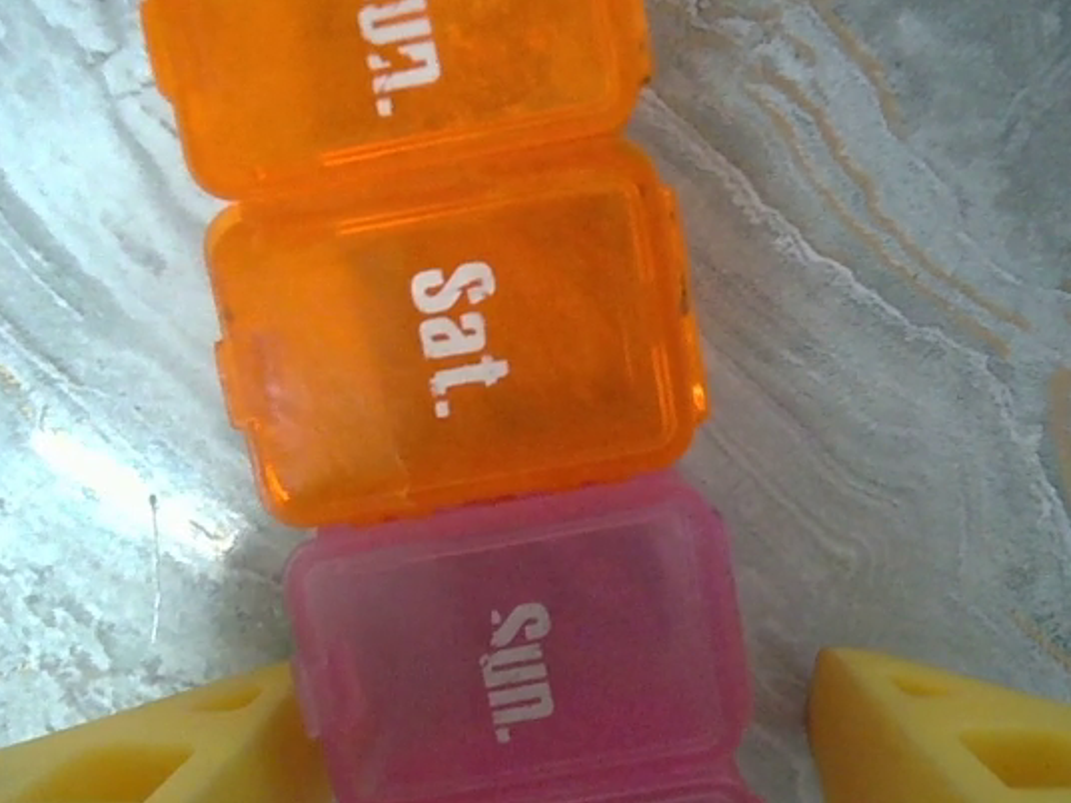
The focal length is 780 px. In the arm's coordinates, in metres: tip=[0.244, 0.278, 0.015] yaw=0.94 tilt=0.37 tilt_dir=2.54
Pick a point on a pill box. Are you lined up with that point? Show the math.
Pill box: at (448, 376)
Where the gripper would land: (575, 691)
Offset right in the image ≈ -0.010 m
Offset up in the image ≈ 0.040 m
Image right, in the arm's axes = (cos(yaw), sin(yaw)) = (cos(0.94), sin(0.94)) = (0.590, 0.808)
Image up, in the arm's axes = (-sin(yaw), cos(yaw)) = (-0.808, 0.590)
Move = offset right · image right + offset up · image up = -0.010 · (0.590, 0.808) + 0.040 · (-0.808, 0.590) = (-0.038, 0.016) m
New position = tip + move = (0.244, 0.278) + (-0.038, 0.016) = (0.206, 0.294) m
Distance to move = √((-0.038)² + 0.016²) = 0.041 m
Lined up (within 0.02 m)? 0.041 ≥ 0.02, so no
